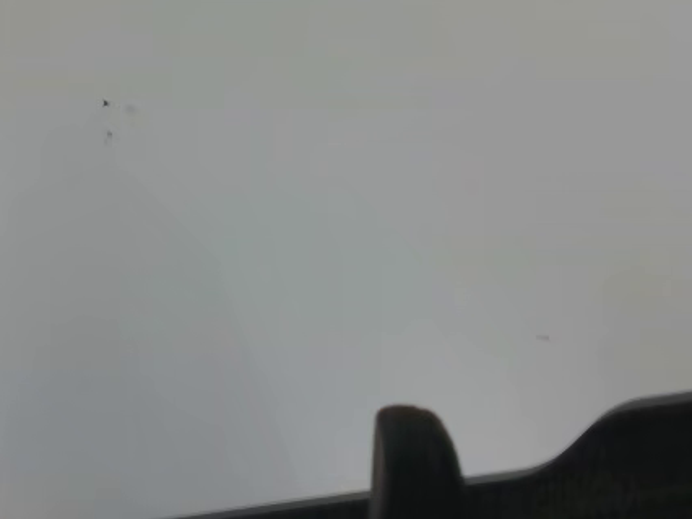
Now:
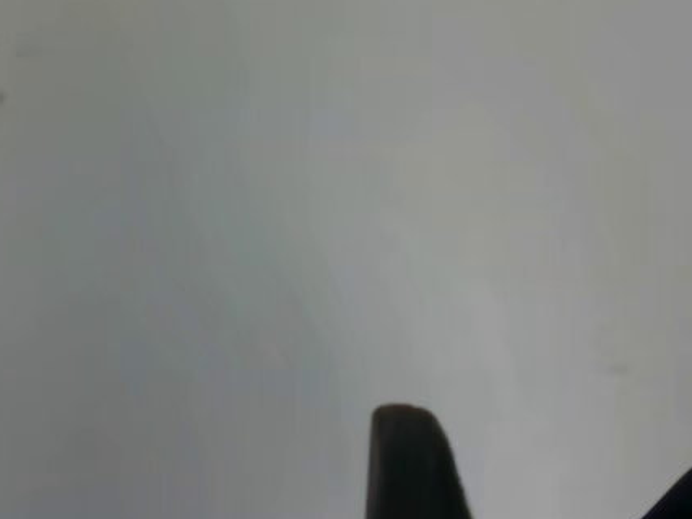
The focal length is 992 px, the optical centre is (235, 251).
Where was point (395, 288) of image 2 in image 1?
[386, 270]
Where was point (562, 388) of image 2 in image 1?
[510, 347]
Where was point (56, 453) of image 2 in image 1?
[119, 363]
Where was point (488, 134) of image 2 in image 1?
[458, 175]
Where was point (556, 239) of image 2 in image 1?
[507, 246]
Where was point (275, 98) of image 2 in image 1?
[308, 143]
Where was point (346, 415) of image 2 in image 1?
[343, 354]
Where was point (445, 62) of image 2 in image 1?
[430, 129]
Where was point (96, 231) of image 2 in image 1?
[171, 216]
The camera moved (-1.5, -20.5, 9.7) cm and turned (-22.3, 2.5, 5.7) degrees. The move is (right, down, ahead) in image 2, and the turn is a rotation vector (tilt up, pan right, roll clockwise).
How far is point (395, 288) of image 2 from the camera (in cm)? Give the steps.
Same point in image 1: (386, 270)
Lens distortion: small
Without the rotation = (386, 270) rotated by (22.3, -2.5, -5.7) degrees = (332, -147)
Parallax in y = -147 - 288 = -435 px
Pixels from centre = -147 - 251 = -398 px
Depth = (focal length * move down - pixels from centre * move ahead) / parallax = (992 * (-20.5) - (-398) * 9.7) / (-435) = (-20336 - (-3860.6)) / (-435) = -16475.4 / (-435) = 37.9 cm
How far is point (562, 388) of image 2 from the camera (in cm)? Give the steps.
Same point in image 1: (510, 347)
Lens distortion: small
Without the rotation = (510, 347) rotated by (22.3, -2.5, -5.7) degrees = (463, -74)
Parallax in y = -74 - 388 = -462 px
Pixels from centre = -74 - 251 = -325 px
Depth = (focal length * move down - pixels from centre * move ahead) / parallax = (992 * (-20.5) - (-325) * 9.7) / (-462) = (-20336 - (-3152.5)) / (-462) = -17183.5 / (-462) = 37.2 cm
